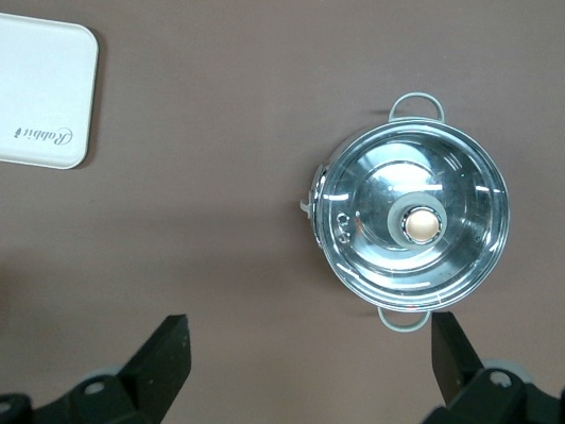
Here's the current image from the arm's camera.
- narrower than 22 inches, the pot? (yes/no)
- yes
